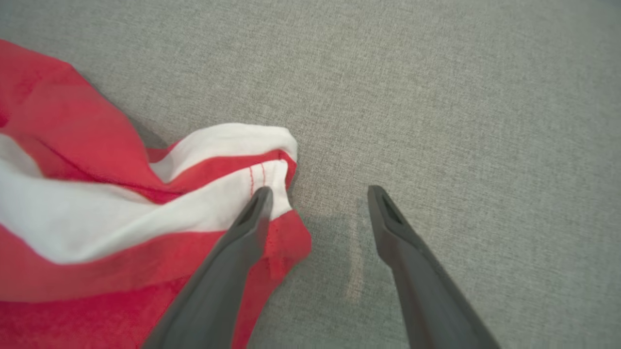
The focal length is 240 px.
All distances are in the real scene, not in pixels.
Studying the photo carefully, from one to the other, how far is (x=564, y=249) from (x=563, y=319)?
0.039 m

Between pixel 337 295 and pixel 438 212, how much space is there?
0.073 m

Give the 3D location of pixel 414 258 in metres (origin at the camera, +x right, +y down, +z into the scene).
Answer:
(0.031, 0.025, 0.071)

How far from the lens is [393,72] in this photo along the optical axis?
154 mm

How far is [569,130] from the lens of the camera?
0.491ft

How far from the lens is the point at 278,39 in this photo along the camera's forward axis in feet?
0.515

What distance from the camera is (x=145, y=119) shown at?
14.4cm

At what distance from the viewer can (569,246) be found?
134 millimetres

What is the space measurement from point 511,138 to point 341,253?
0.418 feet

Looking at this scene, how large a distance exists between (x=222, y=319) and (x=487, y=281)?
140 millimetres

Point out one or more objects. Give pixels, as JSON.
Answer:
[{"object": "leg hem", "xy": [284, 167]}]

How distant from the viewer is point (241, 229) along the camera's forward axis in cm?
8.2

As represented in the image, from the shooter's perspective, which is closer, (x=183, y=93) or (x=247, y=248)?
(x=247, y=248)

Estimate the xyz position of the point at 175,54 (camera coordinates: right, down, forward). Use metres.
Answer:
(-0.088, -0.077, 0.153)

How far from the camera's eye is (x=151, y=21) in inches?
6.28

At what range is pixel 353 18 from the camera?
164 millimetres

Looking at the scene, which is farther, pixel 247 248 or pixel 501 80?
pixel 501 80

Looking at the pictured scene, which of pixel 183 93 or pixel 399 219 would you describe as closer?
pixel 399 219
